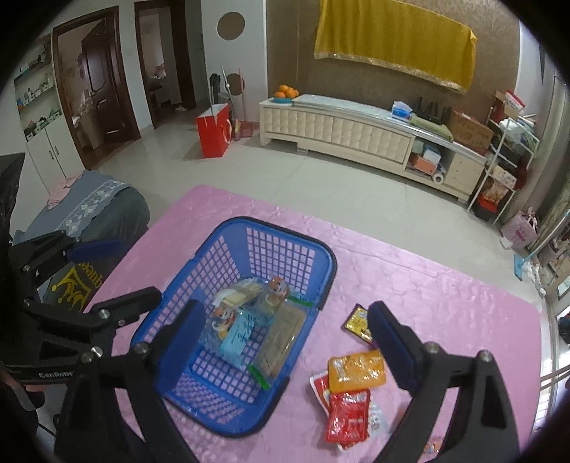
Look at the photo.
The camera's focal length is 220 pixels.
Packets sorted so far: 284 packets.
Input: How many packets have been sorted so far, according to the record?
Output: 284 packets
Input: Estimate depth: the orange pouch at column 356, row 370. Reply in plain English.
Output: The orange pouch at column 356, row 370 appears at a camera distance of 27.4 cm.
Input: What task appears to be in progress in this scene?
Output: Small packets appear to be being moved into or out of a basket.
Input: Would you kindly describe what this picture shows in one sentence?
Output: A dark gripper is positioned over a pink patterned surface that holds a blue basket and several small packets, with a room containing cabinets and shelves in the background.
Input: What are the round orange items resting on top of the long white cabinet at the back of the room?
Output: Apparently oranges or similar fruit
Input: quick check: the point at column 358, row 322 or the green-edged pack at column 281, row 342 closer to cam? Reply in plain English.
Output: Looking at the point at column 358, row 322 and the green-edged pack at column 281, row 342, the camera sits closer to the green-edged pack.
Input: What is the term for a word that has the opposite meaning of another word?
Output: Such a word is called an antonym.
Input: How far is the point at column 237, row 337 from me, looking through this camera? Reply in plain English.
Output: The distance between the lens and the point at column 237, row 337 is 29.2 cm.
